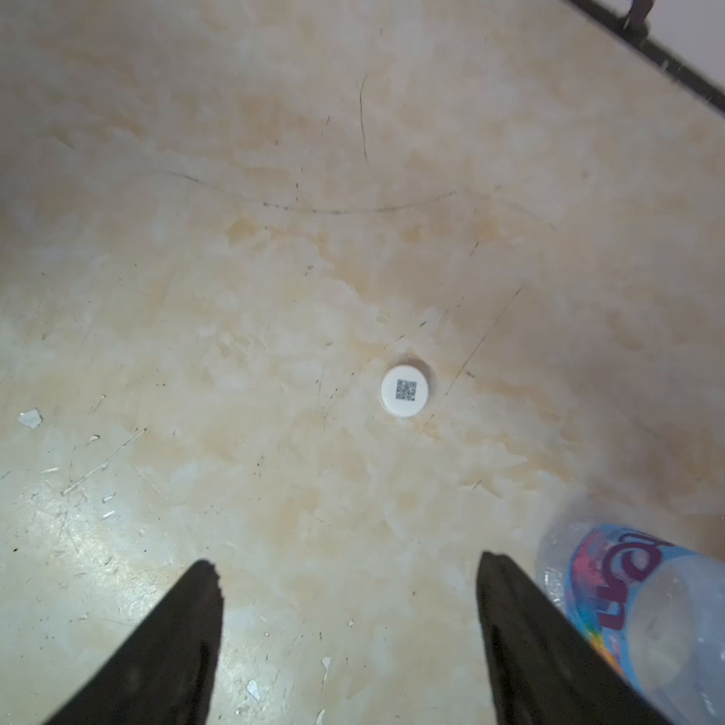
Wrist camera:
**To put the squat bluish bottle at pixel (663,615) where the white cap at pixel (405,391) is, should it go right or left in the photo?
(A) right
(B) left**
B

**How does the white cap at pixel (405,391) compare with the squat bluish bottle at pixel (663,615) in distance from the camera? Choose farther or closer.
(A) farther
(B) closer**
A

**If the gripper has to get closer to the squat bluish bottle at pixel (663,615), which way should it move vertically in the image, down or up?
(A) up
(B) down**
B

